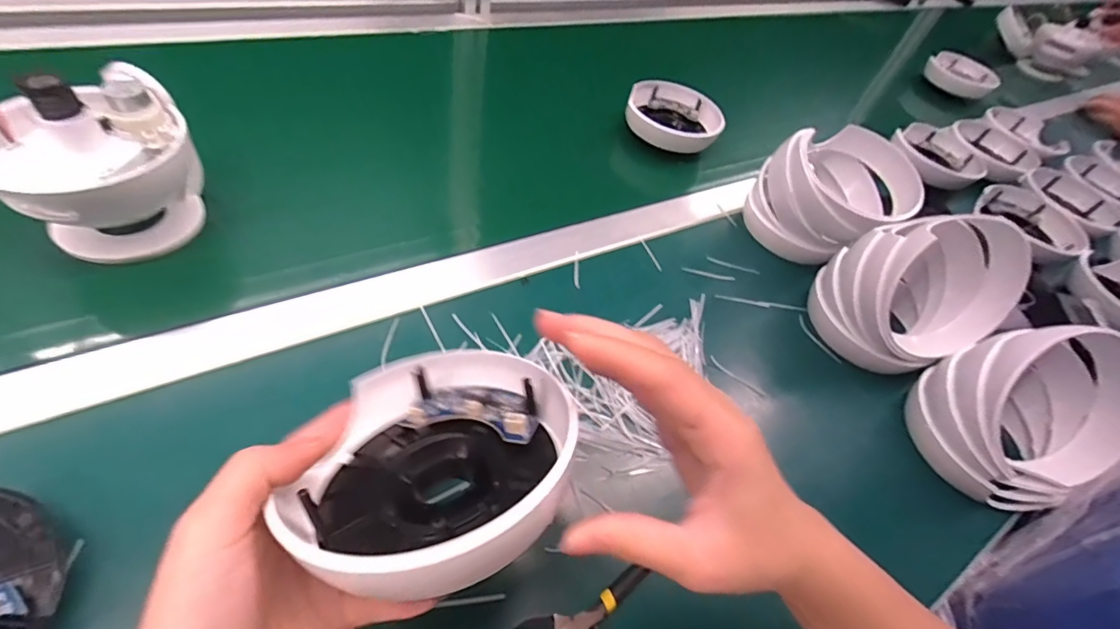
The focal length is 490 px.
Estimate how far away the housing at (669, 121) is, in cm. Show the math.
Endpoints: (625, 117), (725, 117)
Real size ≈ 12.0 cm
Size in pixels = 725 − 625 = 100 px
Depth = focal length × real size ÷ size in pixels = 490 × 12.0 ÷ 100 = 58.8 cm
